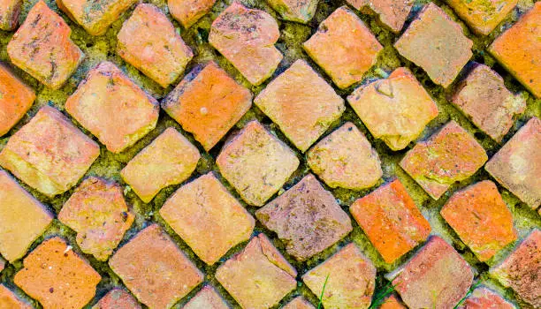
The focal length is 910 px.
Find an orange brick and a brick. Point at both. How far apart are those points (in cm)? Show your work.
Orange brick: pixel (208, 218), depth ≈ 94.1 cm
Brick: pixel (306, 219), depth ≈ 94.7 cm
Offset across the image ≈ 10.1 cm
Depth offset = 94.7 - 94.1 = 0.6 cm
Straight-line distance = √(offset across the image² + depth offset²) = √(10.1² + 0.6²) = 10.1 cm
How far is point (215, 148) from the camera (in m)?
0.959
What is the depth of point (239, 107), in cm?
94.8
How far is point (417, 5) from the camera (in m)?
0.984
